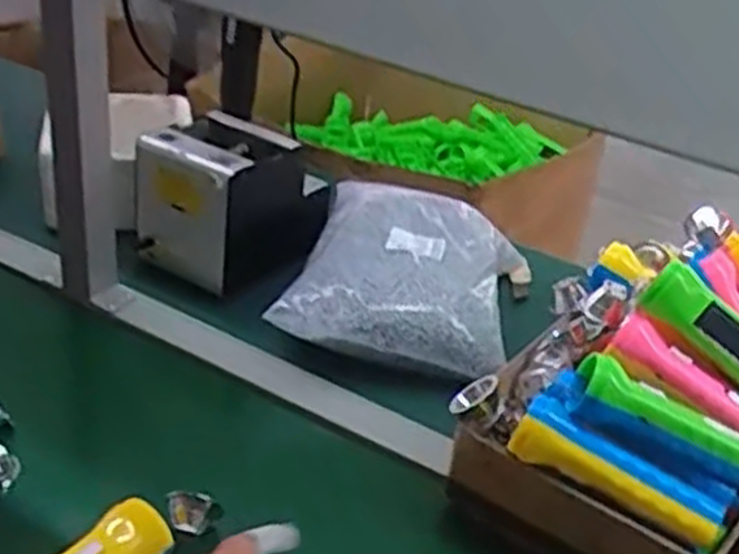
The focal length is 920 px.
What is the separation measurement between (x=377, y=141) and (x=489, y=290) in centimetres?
81.7

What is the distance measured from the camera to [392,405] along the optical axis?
0.878 m

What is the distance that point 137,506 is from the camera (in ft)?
2.146

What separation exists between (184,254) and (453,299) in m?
0.307

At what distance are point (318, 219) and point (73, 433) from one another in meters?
0.368

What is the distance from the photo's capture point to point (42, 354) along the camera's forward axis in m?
1.023

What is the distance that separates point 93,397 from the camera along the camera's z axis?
1023 mm

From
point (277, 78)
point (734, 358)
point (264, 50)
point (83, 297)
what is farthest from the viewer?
point (277, 78)

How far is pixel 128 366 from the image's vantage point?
970 millimetres

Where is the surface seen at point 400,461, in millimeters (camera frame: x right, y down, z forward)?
(26, 157, 782)

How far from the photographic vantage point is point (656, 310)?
731 millimetres

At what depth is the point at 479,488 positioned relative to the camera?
0.725m

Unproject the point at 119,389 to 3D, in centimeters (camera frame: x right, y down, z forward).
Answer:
(-26.9, 12.1, 99.7)

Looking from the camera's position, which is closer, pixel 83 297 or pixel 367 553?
pixel 367 553

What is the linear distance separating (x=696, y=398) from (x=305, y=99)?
1.187 meters

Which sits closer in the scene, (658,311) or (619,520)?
(619,520)

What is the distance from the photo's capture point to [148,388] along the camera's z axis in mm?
982

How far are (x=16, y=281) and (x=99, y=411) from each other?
0.553 ft

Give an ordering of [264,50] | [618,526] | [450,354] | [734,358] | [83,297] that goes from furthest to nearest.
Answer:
[264,50] > [83,297] > [450,354] > [734,358] > [618,526]

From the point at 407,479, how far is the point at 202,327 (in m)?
0.260

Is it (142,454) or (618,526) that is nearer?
(618,526)

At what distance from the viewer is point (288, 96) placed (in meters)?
1.282

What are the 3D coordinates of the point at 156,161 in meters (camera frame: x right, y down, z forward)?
(-0.206, -0.112, 0.898)
